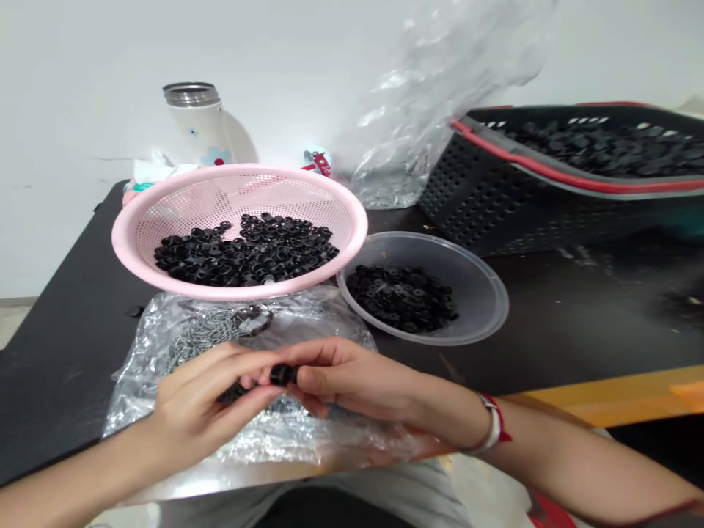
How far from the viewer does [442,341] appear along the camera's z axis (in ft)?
0.74

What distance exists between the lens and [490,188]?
337 millimetres

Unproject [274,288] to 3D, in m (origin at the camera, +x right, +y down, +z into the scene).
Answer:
(-0.070, 0.029, 0.200)

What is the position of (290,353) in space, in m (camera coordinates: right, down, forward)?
(-0.048, 0.091, 0.172)

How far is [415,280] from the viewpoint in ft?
1.11

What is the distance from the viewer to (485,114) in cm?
38.2

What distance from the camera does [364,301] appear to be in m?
0.29

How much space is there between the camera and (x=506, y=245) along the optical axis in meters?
0.38

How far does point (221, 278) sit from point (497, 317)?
0.924 feet

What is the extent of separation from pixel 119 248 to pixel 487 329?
0.37 m

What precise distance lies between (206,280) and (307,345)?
0.14m

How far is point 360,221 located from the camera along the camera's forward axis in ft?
0.92

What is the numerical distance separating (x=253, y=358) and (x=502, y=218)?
13.97 inches

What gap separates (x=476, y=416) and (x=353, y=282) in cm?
18.4

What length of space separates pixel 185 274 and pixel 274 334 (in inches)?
5.36

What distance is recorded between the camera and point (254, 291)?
195 millimetres

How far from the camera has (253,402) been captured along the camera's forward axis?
0.467ft

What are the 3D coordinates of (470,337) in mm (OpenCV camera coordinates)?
(100, 85, 234)
